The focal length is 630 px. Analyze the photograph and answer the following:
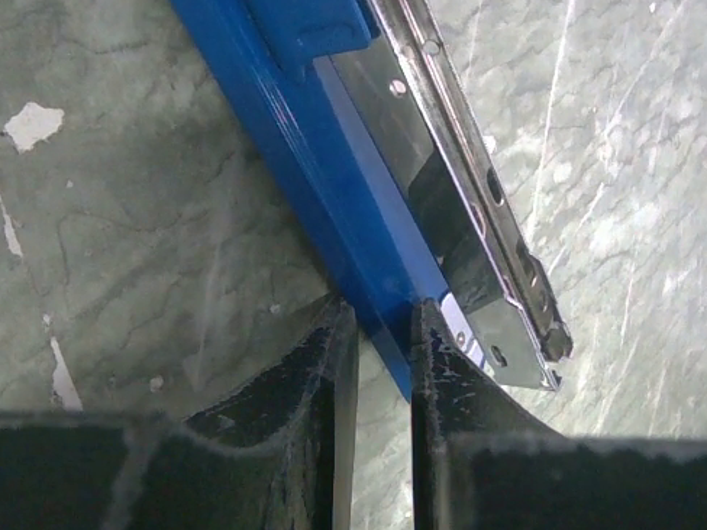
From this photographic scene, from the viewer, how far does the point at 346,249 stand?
0.132 m

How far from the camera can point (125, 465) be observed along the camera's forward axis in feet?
0.114

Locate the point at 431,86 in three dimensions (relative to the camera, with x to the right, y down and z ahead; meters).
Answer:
(0.015, -0.034, 0.117)

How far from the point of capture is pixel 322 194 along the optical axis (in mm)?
125

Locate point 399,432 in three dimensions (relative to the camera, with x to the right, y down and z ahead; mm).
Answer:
(13, 47, 178)

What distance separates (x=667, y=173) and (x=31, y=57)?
0.229 metres

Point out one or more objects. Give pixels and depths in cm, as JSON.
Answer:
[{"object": "shiny metal channel", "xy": [481, 197], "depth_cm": 12.9}]

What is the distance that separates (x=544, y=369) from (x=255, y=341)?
6.7 centimetres

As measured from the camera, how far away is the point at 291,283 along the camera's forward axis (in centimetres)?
14.4

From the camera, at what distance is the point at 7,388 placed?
0.373 ft

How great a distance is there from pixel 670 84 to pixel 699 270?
4.00 inches

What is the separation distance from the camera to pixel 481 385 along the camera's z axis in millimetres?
91

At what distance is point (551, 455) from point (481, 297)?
10.7 centimetres

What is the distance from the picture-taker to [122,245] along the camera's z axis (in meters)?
0.119

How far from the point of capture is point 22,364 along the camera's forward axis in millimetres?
114

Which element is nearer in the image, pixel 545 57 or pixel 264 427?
pixel 264 427

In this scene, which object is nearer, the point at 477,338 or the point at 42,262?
the point at 42,262

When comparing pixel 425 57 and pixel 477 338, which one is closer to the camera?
pixel 425 57
